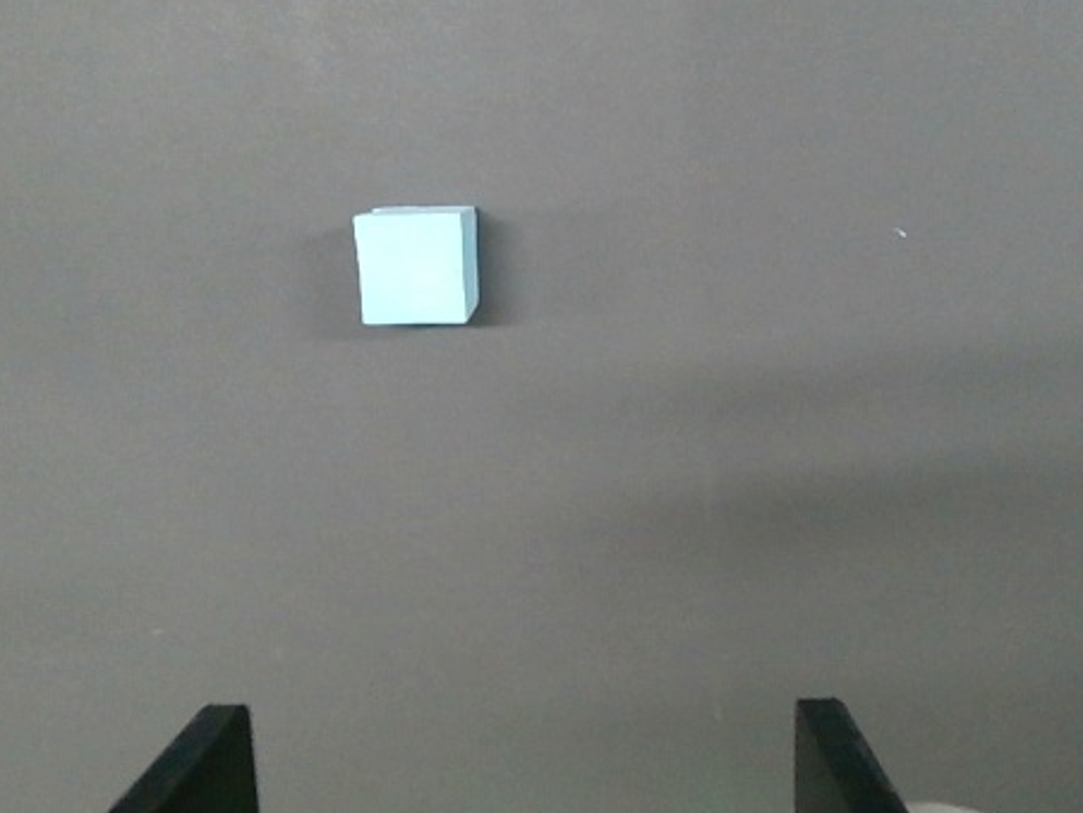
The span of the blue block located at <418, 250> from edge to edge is 6.2 cm.
